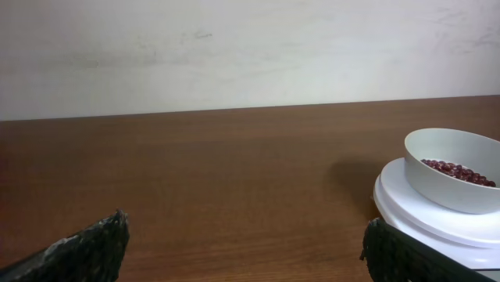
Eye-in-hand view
Give the lateral move that would center the gripper on the bowl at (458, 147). Spell it out.
Answer:
Right: twenty-seven centimetres
how far is the white scale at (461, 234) off the gripper centerline, left or right? Spell it out.
Answer:
Right: twenty-one centimetres
How far should the end effector advance along its axis to be level with the white scale? Spell it out.
Answer:
Eleven centimetres
How far does the hand have to reach forward to get level with the bowl? Spell it out.
Answer:
Twenty-two centimetres
How far vertically does the white scale sit from the gripper's forward line, in the gripper's own frame? Spell it out.
Answer:
Down: twelve centimetres
